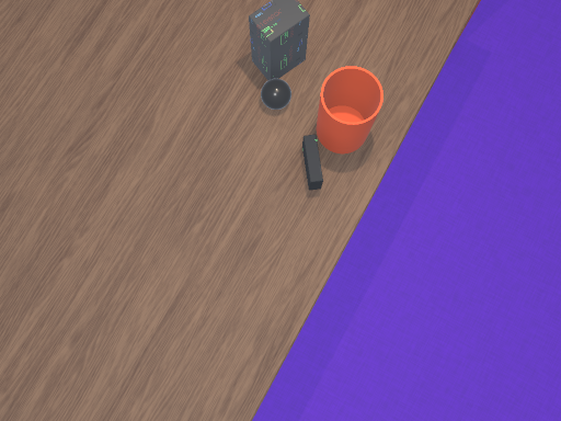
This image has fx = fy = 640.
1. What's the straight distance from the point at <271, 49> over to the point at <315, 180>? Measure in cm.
approx. 17.6 centimetres
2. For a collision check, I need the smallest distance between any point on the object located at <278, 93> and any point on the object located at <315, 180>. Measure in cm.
approx. 5.6 centimetres
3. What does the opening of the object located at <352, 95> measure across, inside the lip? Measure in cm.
approx. 7.0 centimetres
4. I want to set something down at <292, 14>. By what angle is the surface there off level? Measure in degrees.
approx. 0 deg
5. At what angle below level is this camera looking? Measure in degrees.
approx. 77 deg
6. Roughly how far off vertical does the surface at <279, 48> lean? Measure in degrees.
approx. 0 deg
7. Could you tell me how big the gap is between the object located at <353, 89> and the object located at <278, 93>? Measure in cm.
approx. 4.4 centimetres
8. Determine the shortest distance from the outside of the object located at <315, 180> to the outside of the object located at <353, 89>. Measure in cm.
approx. 0.8 centimetres
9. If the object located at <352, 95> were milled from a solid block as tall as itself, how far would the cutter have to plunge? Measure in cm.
approx. 11.6 centimetres
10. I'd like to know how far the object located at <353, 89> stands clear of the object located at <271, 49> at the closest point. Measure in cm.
approx. 7.6 centimetres
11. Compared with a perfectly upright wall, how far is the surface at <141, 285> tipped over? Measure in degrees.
approx. 90 deg
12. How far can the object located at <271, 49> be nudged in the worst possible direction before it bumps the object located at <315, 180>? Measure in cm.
approx. 10.2 centimetres
